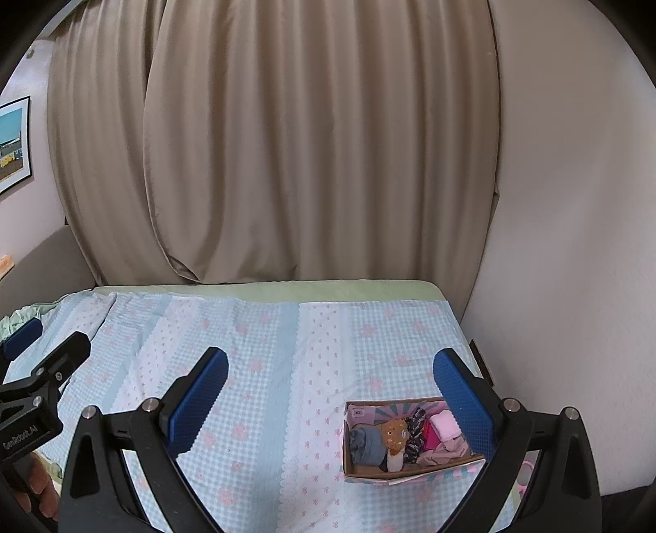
- What's the distance between the surface at 258,134 and the surface at 429,272? Tell me briefly.
- About 86.9 centimetres.
- How far is the surface at 310,101 away from the surface at 128,362? Answer in a sentence.
- The distance is about 109.3 centimetres.
- How far does the camera sit from the surface at 202,269? Answer in a sentence.
- The surface at 202,269 sits about 98.9 centimetres away.
- Which one is more in the foreground, the surface at 128,362 or the surface at 269,432? Tell me briefly.
- The surface at 269,432.
- Which has the larger depth value, the surface at 487,419 or the surface at 258,134? Answer in a sentence.
- The surface at 258,134, it's more distant.
- What distance is the surface at 310,101 from the camera at? Tell me briefly.
- Roughly 69.5 centimetres.
- Compute the depth of the surface at 429,272 in camera coordinates. Answer in a sentence.
- It's 103.0 centimetres away.
